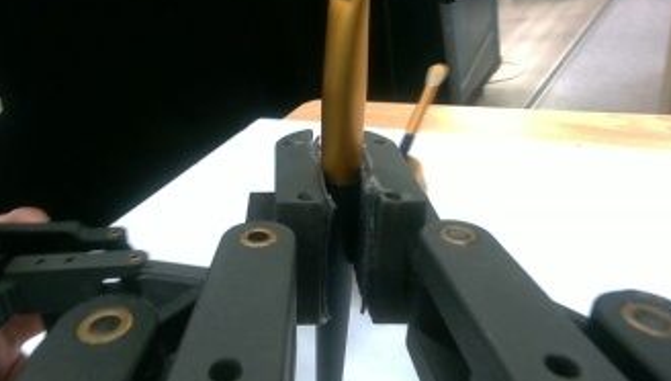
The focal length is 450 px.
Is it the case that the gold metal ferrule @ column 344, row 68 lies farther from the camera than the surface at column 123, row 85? No
